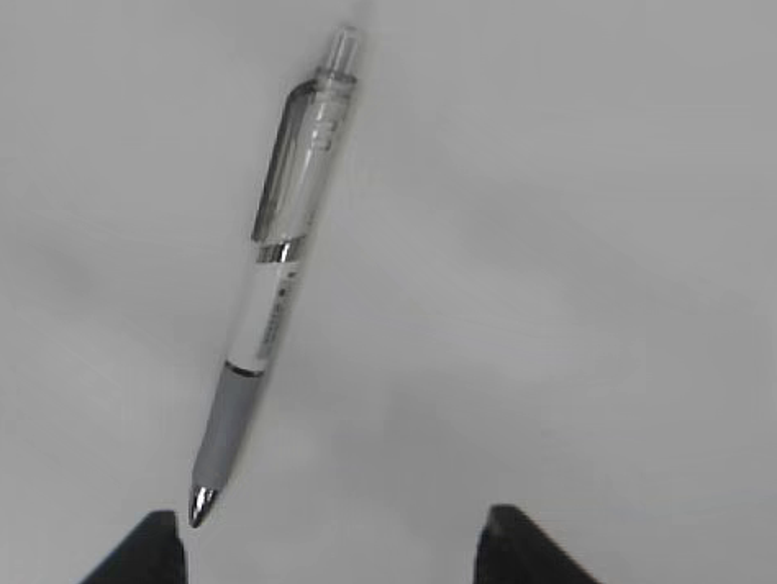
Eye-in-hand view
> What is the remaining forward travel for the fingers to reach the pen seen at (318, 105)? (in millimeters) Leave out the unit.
126
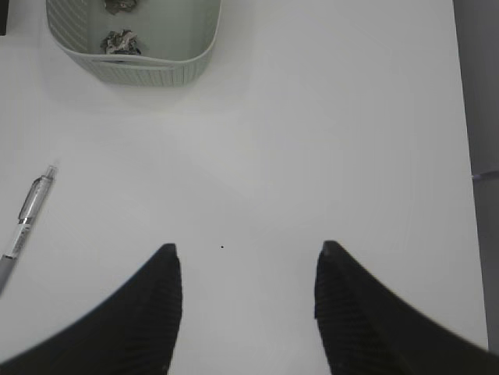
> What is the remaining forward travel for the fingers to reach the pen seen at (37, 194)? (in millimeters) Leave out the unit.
258
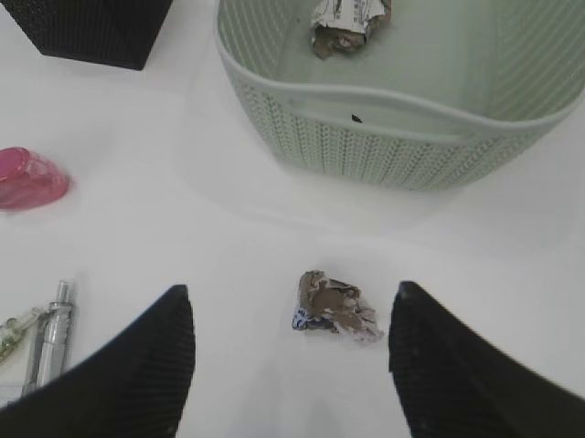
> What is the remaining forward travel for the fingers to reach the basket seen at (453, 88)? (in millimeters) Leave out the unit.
174
